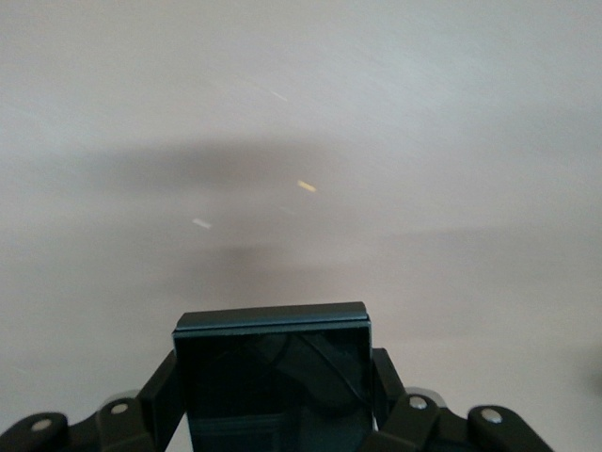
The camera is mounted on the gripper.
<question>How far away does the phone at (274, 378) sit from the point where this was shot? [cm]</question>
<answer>13.8 centimetres</answer>
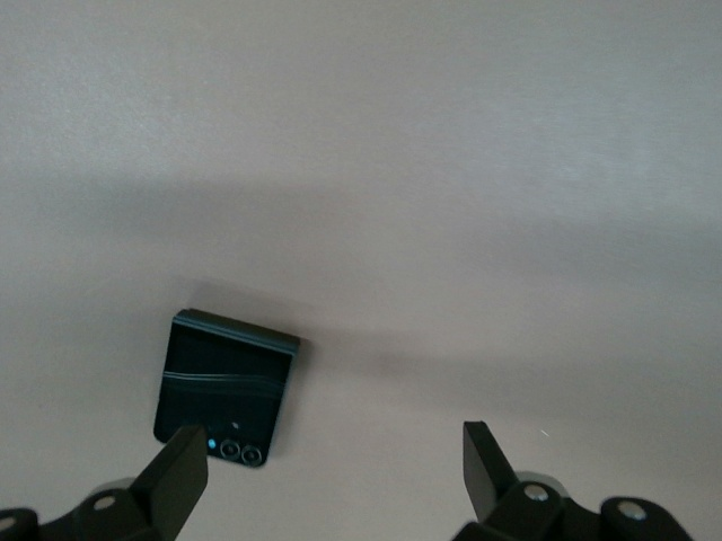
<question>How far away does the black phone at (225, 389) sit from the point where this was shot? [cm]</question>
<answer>24.7 centimetres</answer>
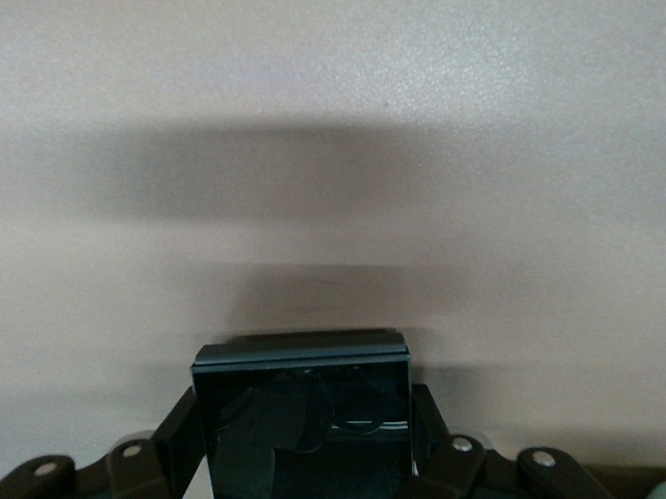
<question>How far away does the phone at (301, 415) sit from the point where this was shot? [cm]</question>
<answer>13.6 centimetres</answer>
